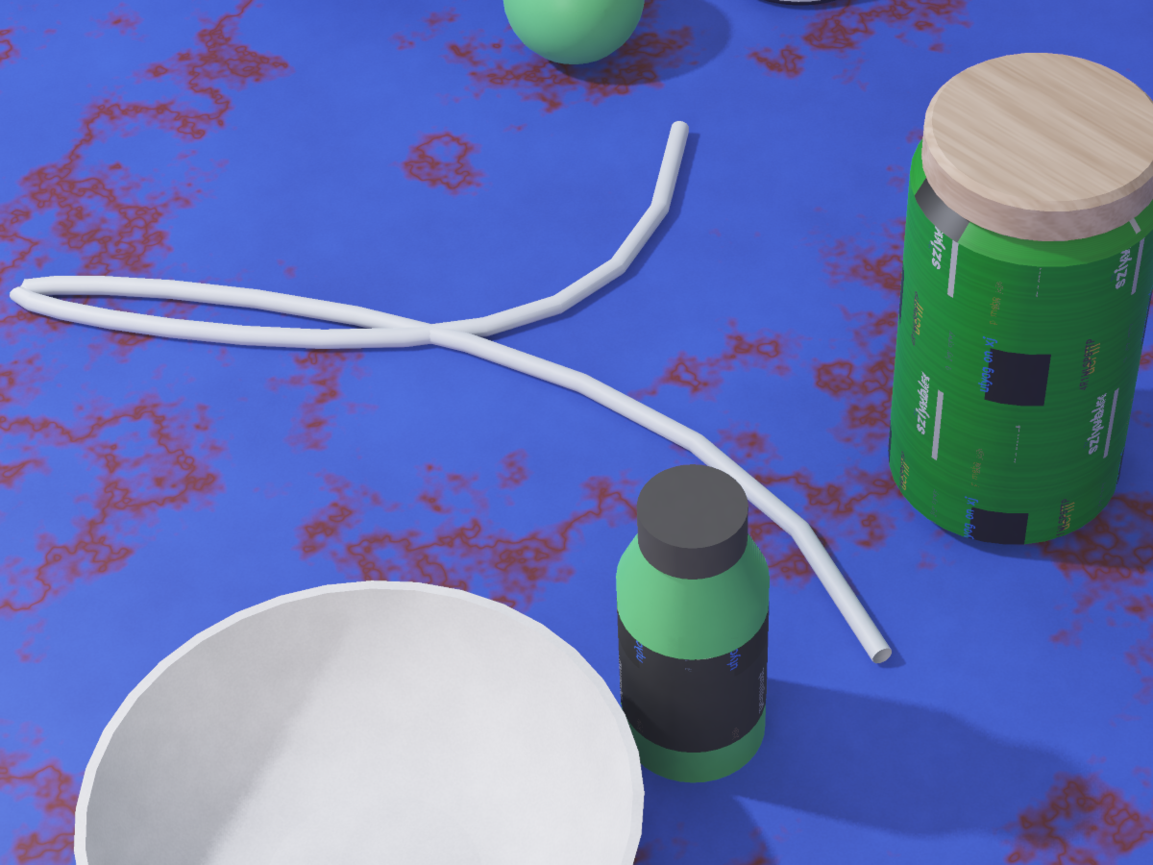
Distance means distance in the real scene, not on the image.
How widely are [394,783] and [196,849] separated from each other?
0.06 m

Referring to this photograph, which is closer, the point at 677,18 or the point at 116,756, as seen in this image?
the point at 116,756

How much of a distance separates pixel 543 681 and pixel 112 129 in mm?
332

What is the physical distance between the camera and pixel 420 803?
29.35 inches

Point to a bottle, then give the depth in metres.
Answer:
(693, 627), 0.701 metres

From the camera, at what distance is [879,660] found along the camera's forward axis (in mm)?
780

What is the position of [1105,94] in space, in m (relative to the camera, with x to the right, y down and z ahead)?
(0.150, -0.096, 0.732)

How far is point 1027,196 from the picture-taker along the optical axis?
0.70 meters

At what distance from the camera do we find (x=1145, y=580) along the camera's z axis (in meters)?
0.80

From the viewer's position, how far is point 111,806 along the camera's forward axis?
27.98 inches

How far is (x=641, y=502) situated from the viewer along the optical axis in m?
0.70

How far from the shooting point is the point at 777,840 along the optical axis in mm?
737

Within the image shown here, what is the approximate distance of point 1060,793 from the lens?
74.5cm

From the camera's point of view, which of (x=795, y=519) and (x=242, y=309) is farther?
(x=242, y=309)

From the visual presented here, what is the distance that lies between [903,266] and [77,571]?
0.28 metres

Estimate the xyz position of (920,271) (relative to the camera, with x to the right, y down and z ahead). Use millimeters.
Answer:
(99, -46, 746)

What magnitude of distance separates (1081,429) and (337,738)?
0.24 metres

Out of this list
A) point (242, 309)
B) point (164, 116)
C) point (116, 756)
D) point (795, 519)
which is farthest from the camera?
point (164, 116)
